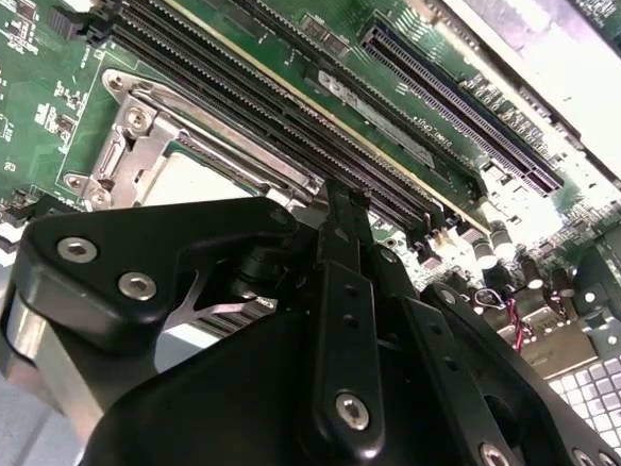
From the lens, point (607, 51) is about 64 mm away.
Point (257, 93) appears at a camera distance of 142 mm.
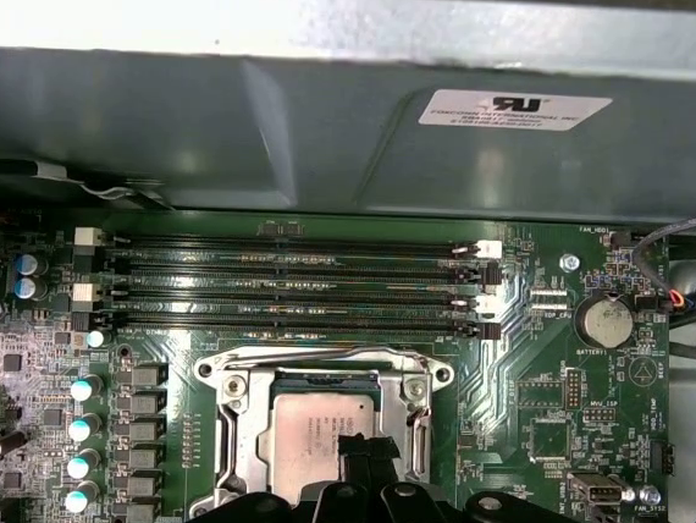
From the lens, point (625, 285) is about 203 mm away.
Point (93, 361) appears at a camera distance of 185 mm.
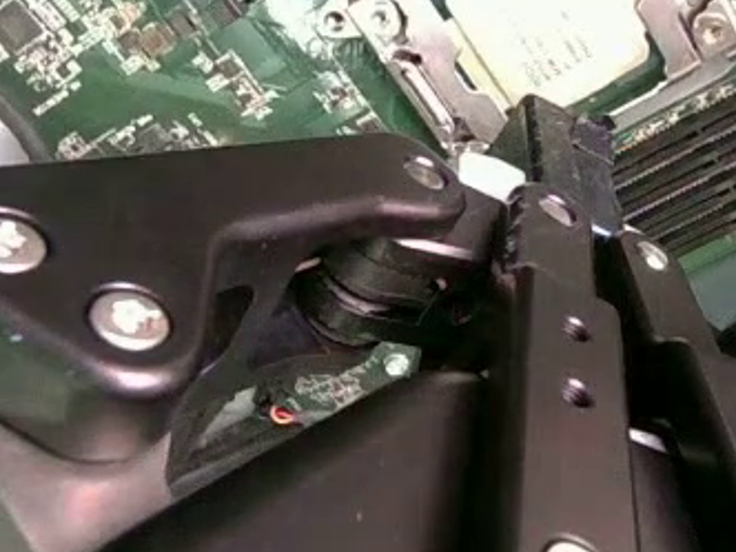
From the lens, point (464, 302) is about 115 mm away.
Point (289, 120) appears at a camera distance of 245 mm.
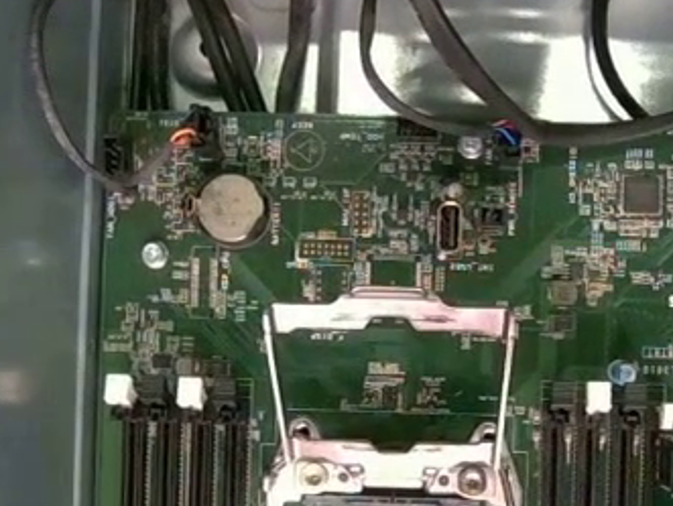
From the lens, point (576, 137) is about 231 mm away.
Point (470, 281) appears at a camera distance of 239 mm.
